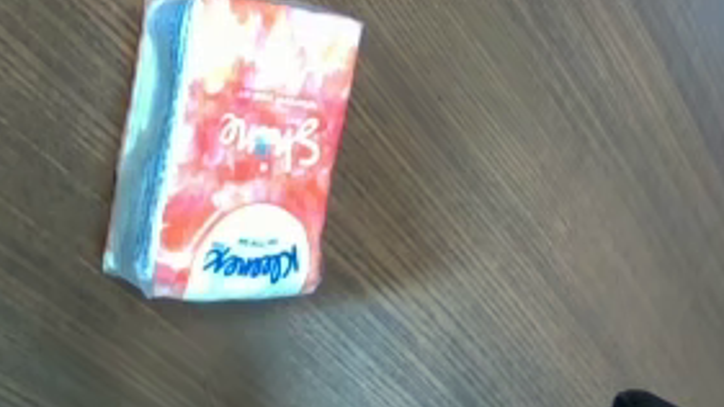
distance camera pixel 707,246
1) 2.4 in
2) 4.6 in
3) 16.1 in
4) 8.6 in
3
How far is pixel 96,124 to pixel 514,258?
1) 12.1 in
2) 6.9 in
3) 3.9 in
2
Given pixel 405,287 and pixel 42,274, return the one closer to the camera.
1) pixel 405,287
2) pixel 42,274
2
